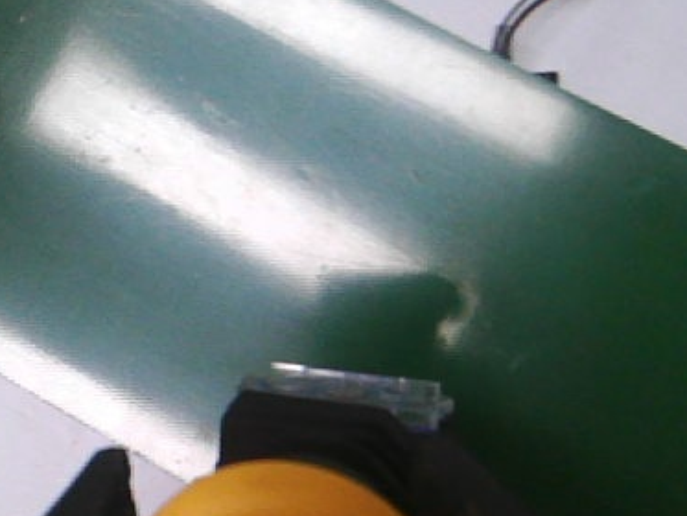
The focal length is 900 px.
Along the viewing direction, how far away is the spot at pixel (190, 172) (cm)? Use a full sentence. The image puts the spot at pixel (190, 172) at a depth of 25.8 centimetres.
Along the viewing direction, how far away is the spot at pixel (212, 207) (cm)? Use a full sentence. The image puts the spot at pixel (212, 207) at a depth of 25.8 centimetres.
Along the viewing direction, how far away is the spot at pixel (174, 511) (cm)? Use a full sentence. The image puts the spot at pixel (174, 511) at a depth of 9.8 centimetres.
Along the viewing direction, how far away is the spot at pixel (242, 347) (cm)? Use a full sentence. The image puts the spot at pixel (242, 347) at a depth of 25.6 centimetres.
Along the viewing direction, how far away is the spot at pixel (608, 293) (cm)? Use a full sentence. The image puts the spot at pixel (608, 293) at a depth of 25.1 centimetres.
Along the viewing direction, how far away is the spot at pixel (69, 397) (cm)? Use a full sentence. The image puts the spot at pixel (69, 397) at a depth of 25.8 centimetres.
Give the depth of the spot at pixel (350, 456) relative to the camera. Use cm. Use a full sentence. The z-distance from the camera to the spot at pixel (350, 456) is 11.6 centimetres.
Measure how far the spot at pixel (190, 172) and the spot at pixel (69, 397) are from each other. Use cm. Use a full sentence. The spot at pixel (190, 172) and the spot at pixel (69, 397) are 7.4 centimetres apart.
